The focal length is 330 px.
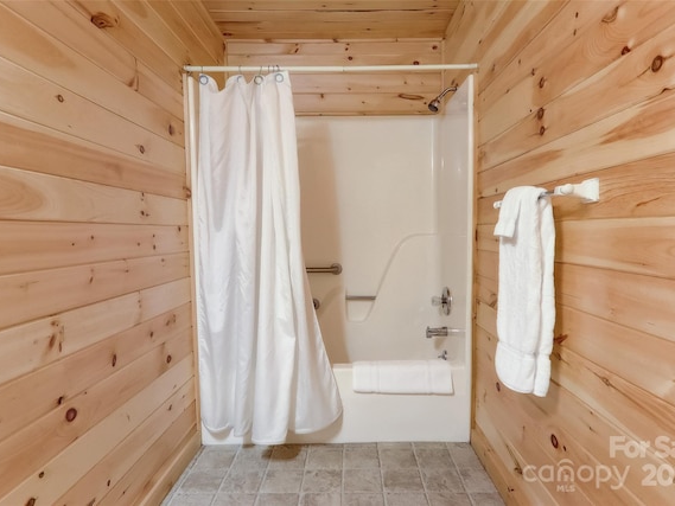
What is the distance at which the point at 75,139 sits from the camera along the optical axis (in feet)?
3.07

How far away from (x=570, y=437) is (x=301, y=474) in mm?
1044

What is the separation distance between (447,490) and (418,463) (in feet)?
0.55

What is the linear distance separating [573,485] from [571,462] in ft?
0.19

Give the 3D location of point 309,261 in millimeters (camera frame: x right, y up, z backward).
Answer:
(-183, -54, -2224)

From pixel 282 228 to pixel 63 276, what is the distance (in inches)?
28.8

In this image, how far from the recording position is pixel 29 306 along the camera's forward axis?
798 mm

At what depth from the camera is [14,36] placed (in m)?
0.78

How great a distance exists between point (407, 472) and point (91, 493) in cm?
111

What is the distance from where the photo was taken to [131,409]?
1160 millimetres

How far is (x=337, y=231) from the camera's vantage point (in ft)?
7.31

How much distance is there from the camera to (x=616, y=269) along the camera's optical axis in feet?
2.42

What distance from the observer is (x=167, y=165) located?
4.67 feet

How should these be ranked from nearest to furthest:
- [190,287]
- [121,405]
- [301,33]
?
[121,405] → [190,287] → [301,33]

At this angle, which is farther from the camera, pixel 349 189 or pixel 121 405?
pixel 349 189

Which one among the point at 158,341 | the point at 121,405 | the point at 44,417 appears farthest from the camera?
the point at 158,341

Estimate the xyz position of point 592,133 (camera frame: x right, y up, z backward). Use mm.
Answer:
(635, 298, -804)

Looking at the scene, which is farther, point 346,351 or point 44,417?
point 346,351

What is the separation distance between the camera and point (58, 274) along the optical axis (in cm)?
88

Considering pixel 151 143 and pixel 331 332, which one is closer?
pixel 151 143

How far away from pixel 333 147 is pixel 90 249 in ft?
5.12

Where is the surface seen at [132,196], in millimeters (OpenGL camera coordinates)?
(-699, 195, -1180)

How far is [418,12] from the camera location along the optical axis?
1.89 metres
